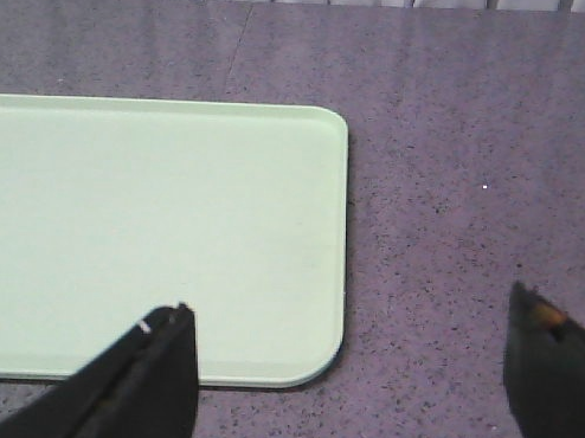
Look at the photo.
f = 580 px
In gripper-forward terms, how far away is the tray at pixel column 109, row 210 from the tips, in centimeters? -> 28
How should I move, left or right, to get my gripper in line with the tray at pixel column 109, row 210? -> left
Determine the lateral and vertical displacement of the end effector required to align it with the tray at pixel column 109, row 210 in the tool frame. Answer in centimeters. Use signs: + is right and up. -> [-17, -9]
